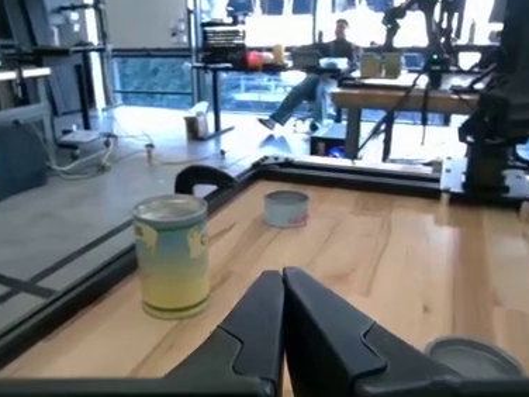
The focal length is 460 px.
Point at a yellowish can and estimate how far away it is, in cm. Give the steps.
Pixel: (170, 255)
Endpoints: (169, 194), (173, 317)
Span in pixels = √((173 − 169)² + (317 − 194)²) = 123 px
Real span ≈ 11.4 cm
Distance from the camera = focal length × real span ÷ span in pixels = 460 × 11.4 ÷ 123 = 42.6 cm
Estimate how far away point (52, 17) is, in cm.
371.5
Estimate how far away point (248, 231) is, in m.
0.605
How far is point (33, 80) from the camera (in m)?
3.588
